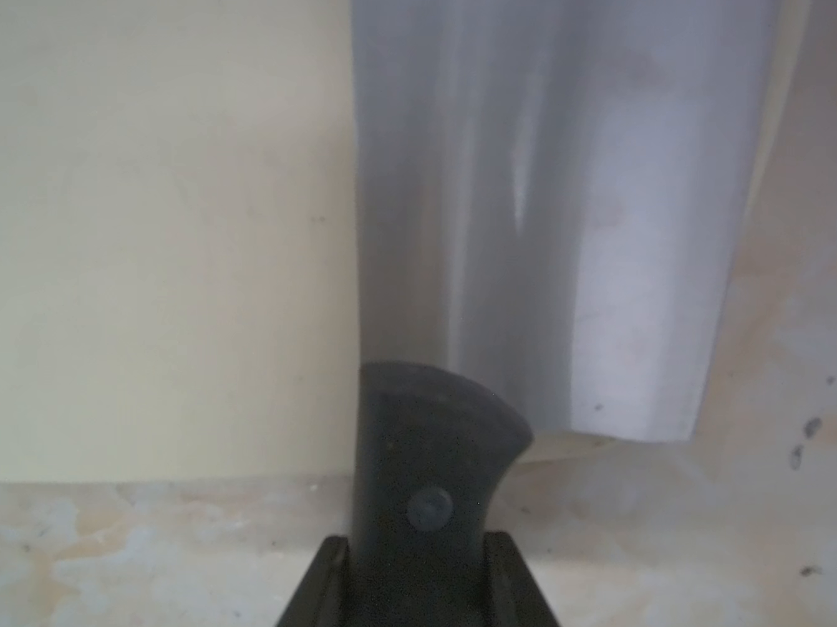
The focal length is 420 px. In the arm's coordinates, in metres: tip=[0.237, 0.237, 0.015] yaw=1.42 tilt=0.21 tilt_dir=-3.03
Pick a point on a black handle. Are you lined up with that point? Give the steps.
Black handle: pixel (433, 425)
Where the gripper would land: (413, 530)
Offset right in the image ≈ 0.003 m
Offset up in the image ≈ 0.031 m
Image right, in the arm's axes = (cos(yaw), sin(yaw)) = (cos(1.42), sin(1.42)) = (0.150, 0.989)
Image up, in the arm's axes = (-sin(yaw), cos(yaw)) = (-0.989, 0.150)
Move = offset right × image right + offset up × image up = 0.003 × (0.150, 0.989) + 0.031 × (-0.989, 0.150) = (-0.030, 0.008) m
Goal = tip + move = (0.237, 0.237) + (-0.030, 0.008) = (0.207, 0.245) m
Distance to move = √((-0.030)² + 0.008²) = 0.031 m
Lined up (within 0.02 m)? 0.031 ≥ 0.02, so no
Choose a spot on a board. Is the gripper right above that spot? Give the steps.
Board: pixel (78, 197)
Where the gripper would land: (413, 530)
Offset right in the image ≈ -0.061 m
Offset up in the image ≈ 0.069 m
Image right, in the arm's axes = (cos(yaw), sin(yaw)) = (cos(1.42), sin(1.42)) = (0.150, 0.989)
Image up, in the arm's axes = (-sin(yaw), cos(yaw)) = (-0.989, 0.150)
Move = offset right × image right + offset up × image up = -0.061 × (0.150, 0.989) + 0.069 × (-0.989, 0.150) = (-0.077, -0.050) m
Goal = tip + move = (0.237, 0.237) + (-0.077, -0.050) = (0.160, 0.187) m
Distance to move = √((-0.077)² + (-0.050)²) = 0.092 m
Lined up (within 0.02 m)? 0.092 ≥ 0.02, so no
